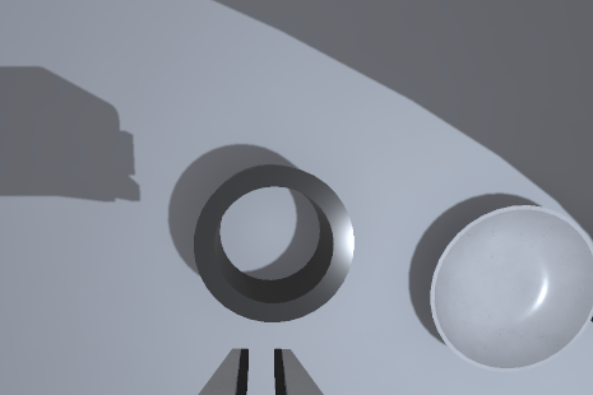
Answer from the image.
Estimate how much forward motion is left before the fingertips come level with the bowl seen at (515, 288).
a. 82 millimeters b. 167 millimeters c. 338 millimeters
b
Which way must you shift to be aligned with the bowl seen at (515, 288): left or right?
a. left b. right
b
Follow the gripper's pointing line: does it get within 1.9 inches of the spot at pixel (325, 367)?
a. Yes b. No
b
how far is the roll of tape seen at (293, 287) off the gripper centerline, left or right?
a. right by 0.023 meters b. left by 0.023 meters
a
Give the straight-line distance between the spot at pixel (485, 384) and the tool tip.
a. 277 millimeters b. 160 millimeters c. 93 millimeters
a
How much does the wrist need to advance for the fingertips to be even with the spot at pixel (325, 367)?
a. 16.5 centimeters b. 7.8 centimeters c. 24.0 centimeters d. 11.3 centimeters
a
